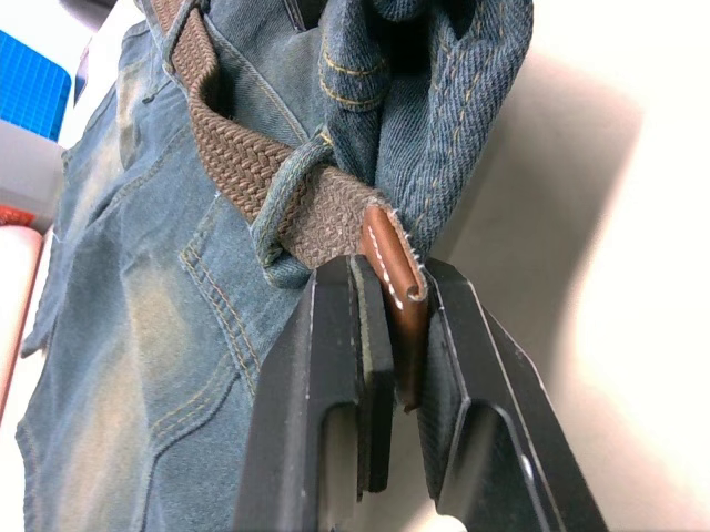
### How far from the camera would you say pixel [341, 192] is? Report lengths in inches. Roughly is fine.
~4 inches

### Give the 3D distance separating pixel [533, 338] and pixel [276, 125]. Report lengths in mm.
~107 millimeters

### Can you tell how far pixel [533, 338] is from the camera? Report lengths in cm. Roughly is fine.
~10 centimeters

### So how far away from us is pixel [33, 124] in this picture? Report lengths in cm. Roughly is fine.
~60 centimeters

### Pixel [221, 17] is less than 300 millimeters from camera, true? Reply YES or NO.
YES

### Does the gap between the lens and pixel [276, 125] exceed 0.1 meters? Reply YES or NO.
YES

